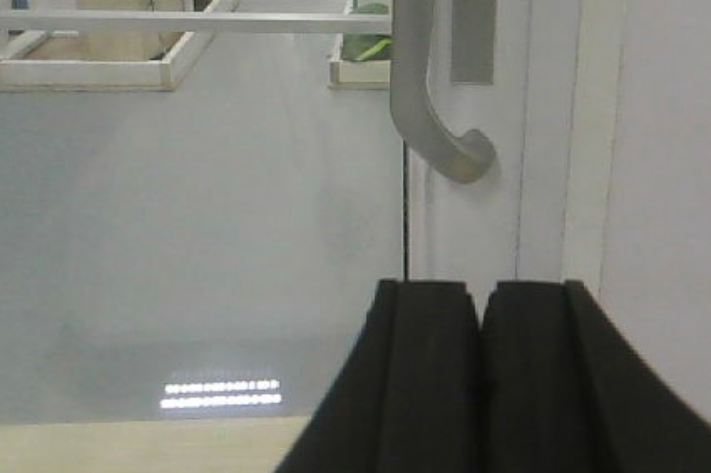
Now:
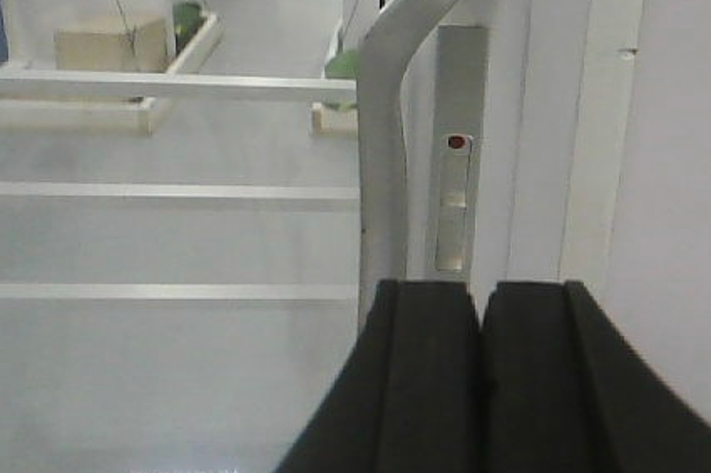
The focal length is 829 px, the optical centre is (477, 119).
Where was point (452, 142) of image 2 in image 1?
out of view
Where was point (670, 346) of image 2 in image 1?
[694, 75]
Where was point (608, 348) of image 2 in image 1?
on the gripper
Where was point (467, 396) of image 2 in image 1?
on the gripper
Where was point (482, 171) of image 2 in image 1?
out of view
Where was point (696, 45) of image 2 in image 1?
out of view
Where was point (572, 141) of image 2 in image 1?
out of view
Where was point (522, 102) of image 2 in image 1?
out of view
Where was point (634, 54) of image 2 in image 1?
out of view
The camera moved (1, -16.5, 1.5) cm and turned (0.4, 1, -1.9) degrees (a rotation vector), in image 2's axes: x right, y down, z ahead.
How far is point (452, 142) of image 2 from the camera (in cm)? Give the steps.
Same point in image 1: out of view, so can't triangulate
Depth by eye: about 44.8 cm
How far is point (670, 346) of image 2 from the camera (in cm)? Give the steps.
Same point in image 1: (694, 75)
Lens distortion: small
Corrected for the turn = (694, 75) rotated by (-0.4, -1, 1.9) degrees = (680, 88)
Parallax in y = 88 - 346 = -258 px
Pixels from centre = 88 - 119 = -31 px
Depth = (focal length * move down - pixels from centre * move ahead) / parallax = (829 * (-16.5) - (-31) * 1.5) / (-258) = (-13678.5 - (-46.5)) / (-258) = -13632 / (-258) = 52.8 cm
